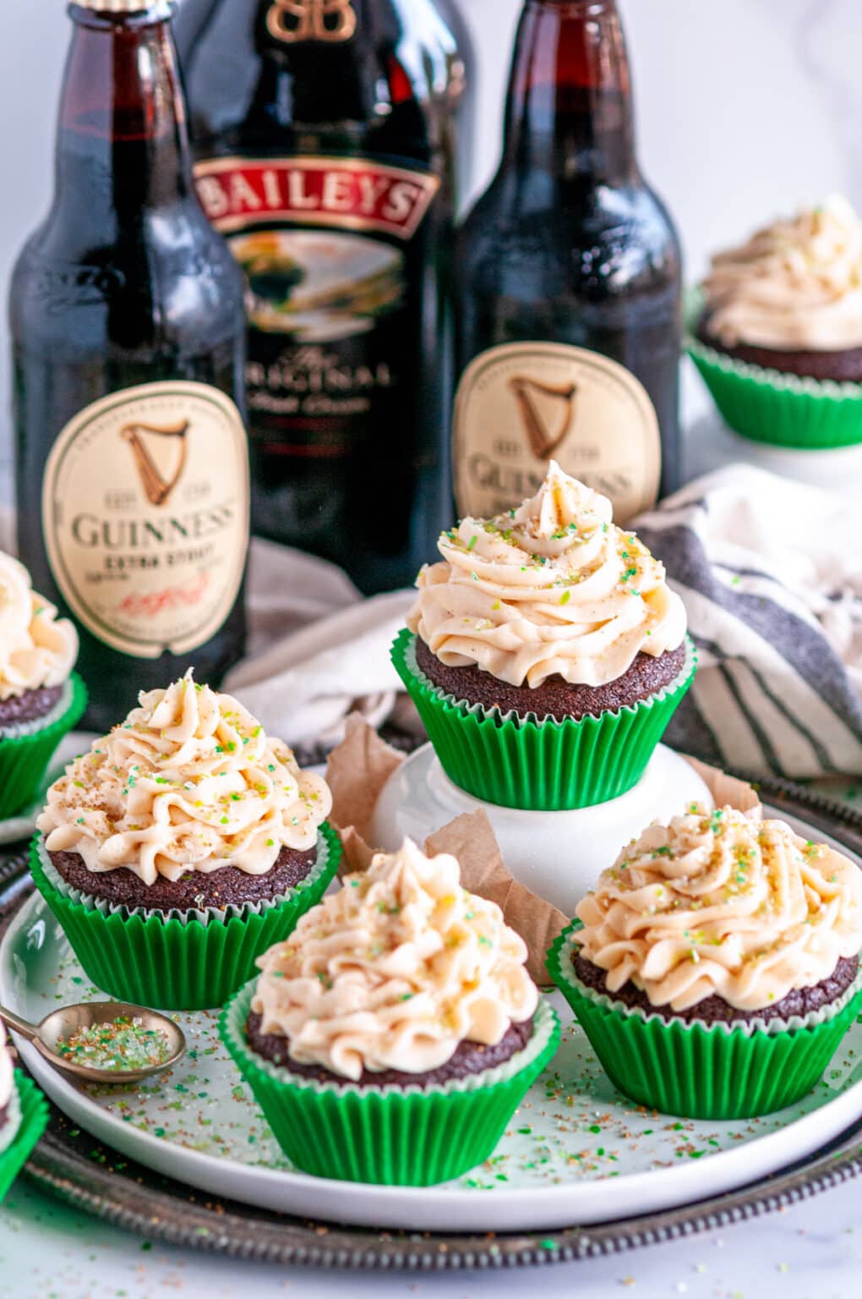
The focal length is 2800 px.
[request] What is the depth value of the buttercream frosting swirl at pixel <184, 792>, in centimeters?
[reply] 62.7
[request] The white ceramic stand at pixel <537, 835> vs the green cupcake liner at pixel <389, 1111>: is the first one nearer the camera? (Y/N)
[reply] N
[request] How far are the cupcake on stand at pixel <544, 687> and the white ceramic stand at pixel <537, 835> from each other, in centimeters?
[reply] 3.8
[request] How much distance separates the camera from the cupcake on stand at pixel <544, 687>, in centimeters?
[reply] 64.3
[request] Which is nearer to the camera, would you say: the surface at <526, 542> or the chocolate cupcake at pixel <394, 1027>?
[reply] chocolate cupcake at pixel <394, 1027>
